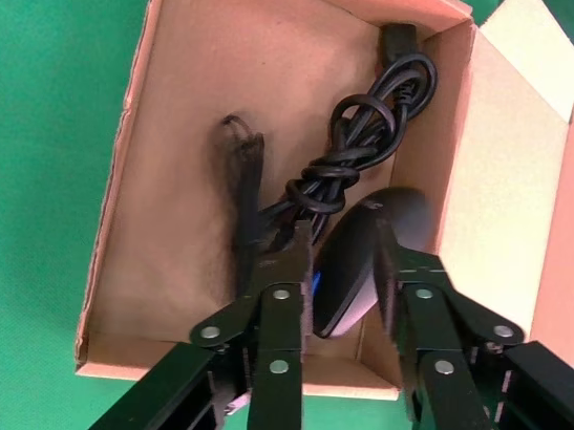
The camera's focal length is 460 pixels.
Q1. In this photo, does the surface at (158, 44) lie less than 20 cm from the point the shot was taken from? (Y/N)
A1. N

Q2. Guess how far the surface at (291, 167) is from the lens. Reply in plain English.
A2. The range from the camera to the surface at (291, 167) is 29.0 cm.

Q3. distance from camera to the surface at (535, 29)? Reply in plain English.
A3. Relative to the camera, the surface at (535, 29) sits at a depth of 31.8 cm.

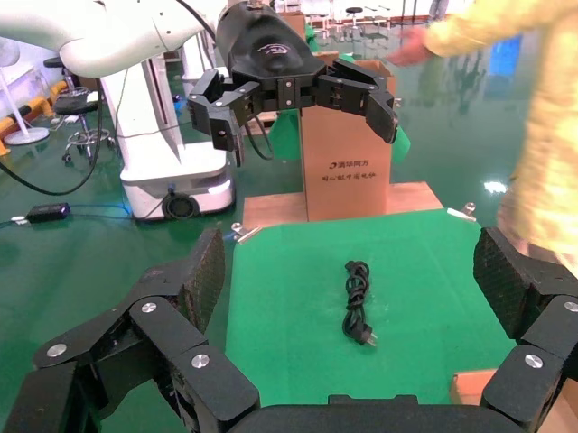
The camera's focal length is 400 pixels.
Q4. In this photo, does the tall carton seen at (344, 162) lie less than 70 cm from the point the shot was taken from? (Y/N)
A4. N

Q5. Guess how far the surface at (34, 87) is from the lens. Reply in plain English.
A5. The range from the camera to the surface at (34, 87) is 403.9 cm.

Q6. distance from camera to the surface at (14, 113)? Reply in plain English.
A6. Relative to the camera, the surface at (14, 113) sits at a depth of 350.3 cm.

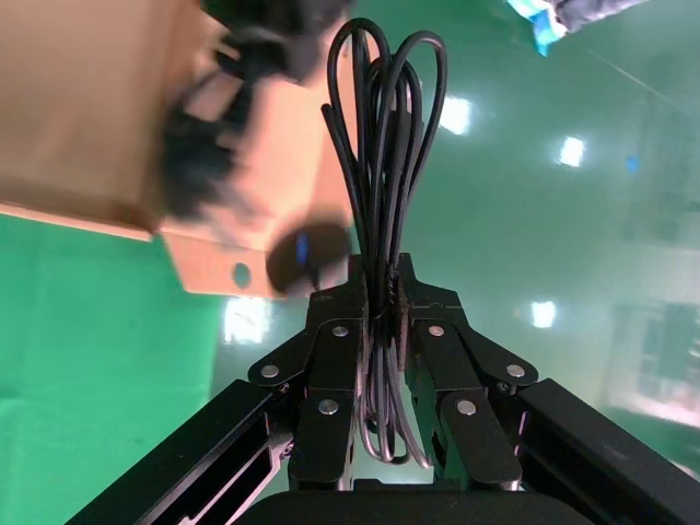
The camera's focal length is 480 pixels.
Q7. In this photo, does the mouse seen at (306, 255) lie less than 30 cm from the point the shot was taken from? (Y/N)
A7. N

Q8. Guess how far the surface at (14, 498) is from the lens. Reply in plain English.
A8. The range from the camera to the surface at (14, 498) is 38.4 cm.

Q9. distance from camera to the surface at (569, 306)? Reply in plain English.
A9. Relative to the camera, the surface at (569, 306) sits at a depth of 84.4 cm.

